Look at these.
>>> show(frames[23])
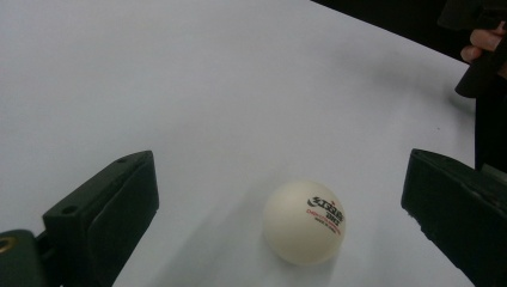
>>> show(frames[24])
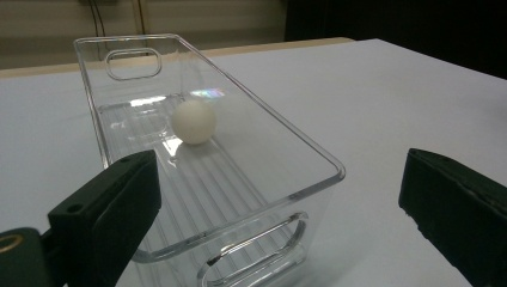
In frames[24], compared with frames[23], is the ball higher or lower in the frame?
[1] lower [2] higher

2

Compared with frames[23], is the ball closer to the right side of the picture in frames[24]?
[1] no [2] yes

1

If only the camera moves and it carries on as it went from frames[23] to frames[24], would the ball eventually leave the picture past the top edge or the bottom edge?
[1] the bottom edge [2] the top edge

2

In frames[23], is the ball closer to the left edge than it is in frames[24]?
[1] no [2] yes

1

